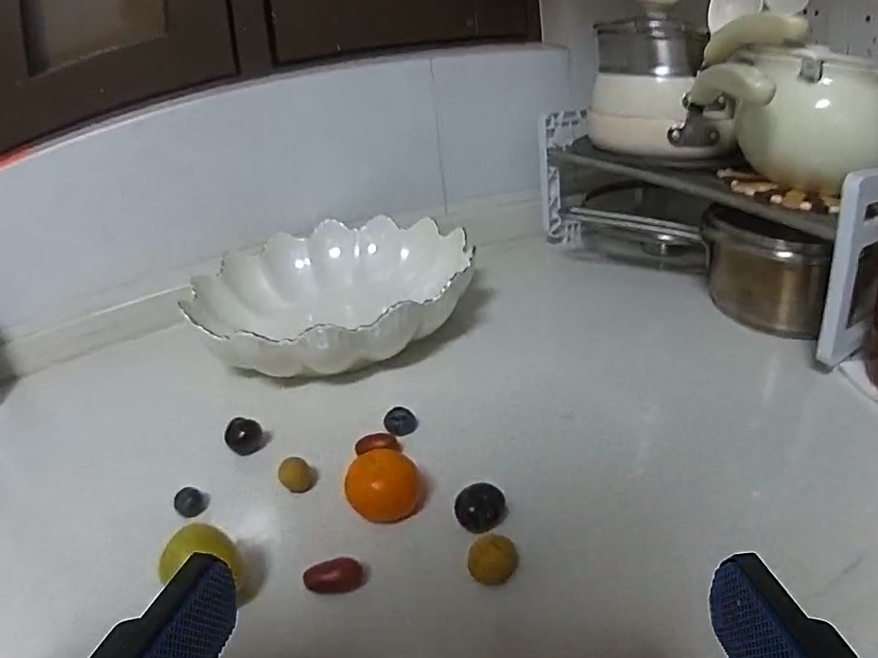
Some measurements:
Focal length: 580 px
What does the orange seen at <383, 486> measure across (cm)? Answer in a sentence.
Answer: The breadth of the orange seen at <383, 486> is about 4.5 cm.
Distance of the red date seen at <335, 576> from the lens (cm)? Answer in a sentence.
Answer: From the lens, the red date seen at <335, 576> is about 29.1 cm away.
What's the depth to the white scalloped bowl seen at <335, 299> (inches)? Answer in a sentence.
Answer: The distance from the camera to the white scalloped bowl seen at <335, 299> is 24.1 in.
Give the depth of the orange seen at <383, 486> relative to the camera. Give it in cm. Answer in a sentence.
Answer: The camera is separated from the orange seen at <383, 486> by 32.6 cm.
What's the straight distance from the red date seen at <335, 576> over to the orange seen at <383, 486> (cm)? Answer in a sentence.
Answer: Taking depth into account, the red date seen at <335, 576> and the orange seen at <383, 486> are 6.0 cm apart.
